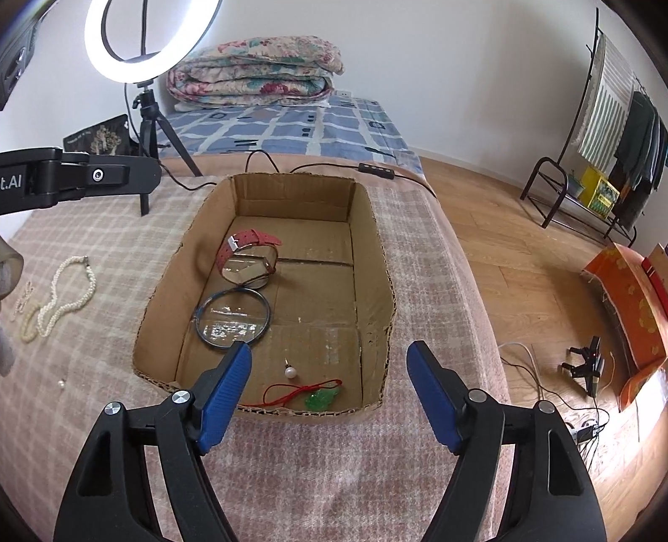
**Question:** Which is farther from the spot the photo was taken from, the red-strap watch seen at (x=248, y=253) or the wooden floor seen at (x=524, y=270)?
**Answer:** the wooden floor

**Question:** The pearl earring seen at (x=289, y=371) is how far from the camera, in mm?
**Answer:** 184 mm

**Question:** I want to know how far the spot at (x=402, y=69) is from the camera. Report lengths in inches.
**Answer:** 43.1 in

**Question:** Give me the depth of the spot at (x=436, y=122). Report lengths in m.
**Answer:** 1.316 m

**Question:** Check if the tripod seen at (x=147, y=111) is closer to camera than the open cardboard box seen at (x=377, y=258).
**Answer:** no

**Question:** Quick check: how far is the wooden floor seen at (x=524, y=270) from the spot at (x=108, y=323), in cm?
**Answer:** 122.2 cm

